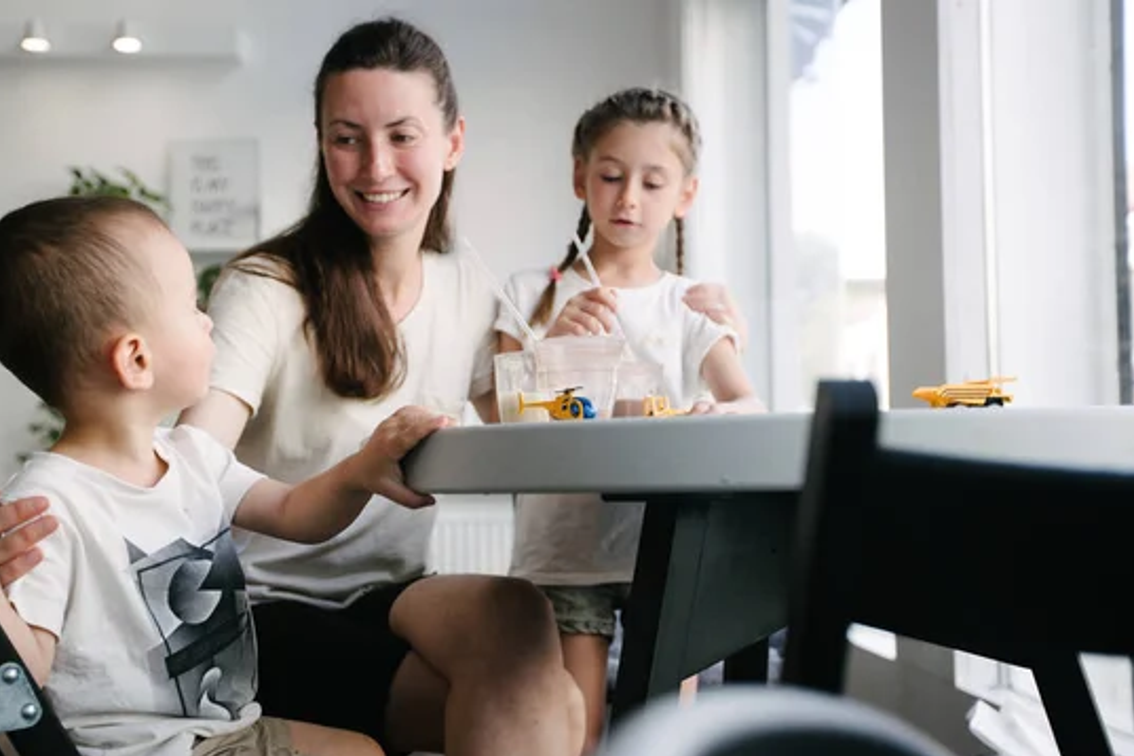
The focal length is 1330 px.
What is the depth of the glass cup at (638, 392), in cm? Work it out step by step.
Opposite edges: (638, 360), (638, 417)
True span ≈ 5.9 cm
Span in the image = 417 - 360 = 57 px
Distance from the camera = focal length * true span / span in the image = 1330 * 5.9 / 57 = 137.7 cm
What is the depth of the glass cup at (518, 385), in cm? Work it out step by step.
Opposite edges: (522, 350), (522, 422)
True span ≈ 7.3 cm
Span in the image = 422 - 350 = 72 px
Distance from the camera = focal length * true span / span in the image = 1330 * 7.3 / 72 = 134.8 cm
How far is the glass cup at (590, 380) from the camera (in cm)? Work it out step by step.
Opposite edges: (534, 357), (623, 357)
True span ≈ 9.0 cm
Span in the image = 623 - 534 = 89 px
Distance from the camera = focal length * true span / span in the image = 1330 * 9.0 / 89 = 134.5 cm
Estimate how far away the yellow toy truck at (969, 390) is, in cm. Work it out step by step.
Opposite edges: (913, 397), (1011, 393)
True span ≈ 8.3 cm
Span in the image = sqrt((1011 - 913)^2 + (397 - 393)^2) = 98 px
Distance from the camera = focal length * true span / span in the image = 1330 * 8.3 / 98 = 112.6 cm
